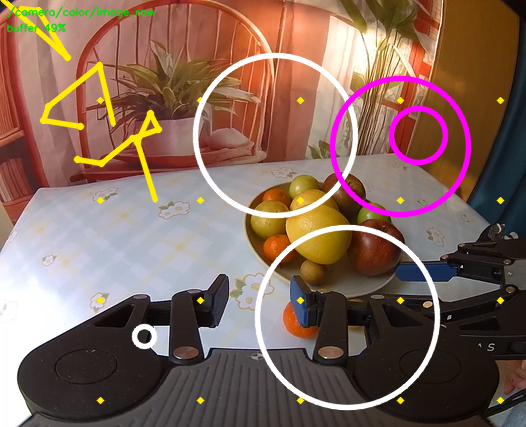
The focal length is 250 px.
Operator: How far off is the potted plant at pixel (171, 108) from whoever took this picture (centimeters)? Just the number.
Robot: 42.4
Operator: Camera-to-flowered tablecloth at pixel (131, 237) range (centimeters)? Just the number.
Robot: 28.0
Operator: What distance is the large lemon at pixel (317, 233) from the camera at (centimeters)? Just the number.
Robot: 21.1
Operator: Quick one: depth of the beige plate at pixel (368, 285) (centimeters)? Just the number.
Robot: 23.5
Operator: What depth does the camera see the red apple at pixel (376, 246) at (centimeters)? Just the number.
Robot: 21.9
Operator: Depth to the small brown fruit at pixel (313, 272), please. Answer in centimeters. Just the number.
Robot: 23.3
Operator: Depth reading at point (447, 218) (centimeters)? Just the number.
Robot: 36.2
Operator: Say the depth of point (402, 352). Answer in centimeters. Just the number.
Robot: 5.3
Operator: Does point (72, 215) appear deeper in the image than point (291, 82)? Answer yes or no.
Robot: No.
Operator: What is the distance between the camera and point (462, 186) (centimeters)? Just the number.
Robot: 65.3
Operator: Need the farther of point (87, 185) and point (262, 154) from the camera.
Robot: point (262, 154)
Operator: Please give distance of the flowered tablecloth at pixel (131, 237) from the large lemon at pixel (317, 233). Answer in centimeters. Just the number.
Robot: 22.2
